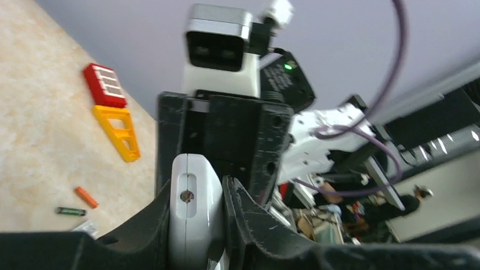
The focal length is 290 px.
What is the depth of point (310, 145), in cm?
42.2
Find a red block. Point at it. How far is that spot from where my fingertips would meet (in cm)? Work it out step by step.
Where the fingertips would meet: at (204, 185), depth ≈ 14.9 cm
Red block: at (104, 84), depth ≈ 60.1 cm
Ahead = object depth - fingertip depth = 60.1 - 14.9 = 45.2 cm
Right of the fingertips ≈ -20.8 cm
Down from the fingertips ≈ -15.1 cm
Distance = √(ahead² + right² + down²) = √(45.2² + (-20.8)² + (-15.1)²) = 52.0 cm
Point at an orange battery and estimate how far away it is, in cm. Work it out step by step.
Position in the image: (80, 191)
Edge pixels: (76, 187), (96, 207)
Apparent size = √((96 - 76)² + (207 - 187)²) = 28 px
Actual size ≈ 4.3 cm
Depth = focal length · actual size / apparent size = 290 · 4.3 / 28 = 44.5 cm
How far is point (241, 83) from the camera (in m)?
0.218
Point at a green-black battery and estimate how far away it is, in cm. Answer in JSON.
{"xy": [62, 210], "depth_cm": 41.3}
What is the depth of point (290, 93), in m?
0.288
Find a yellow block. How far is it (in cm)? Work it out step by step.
Position in the image: (121, 135)
Edge pixels: (107, 106), (140, 156)
Apparent size = √((140 - 107)² + (156 - 106)²) = 60 px
Actual size ≈ 12.5 cm
Depth = focal length · actual size / apparent size = 290 · 12.5 / 60 = 60.4 cm
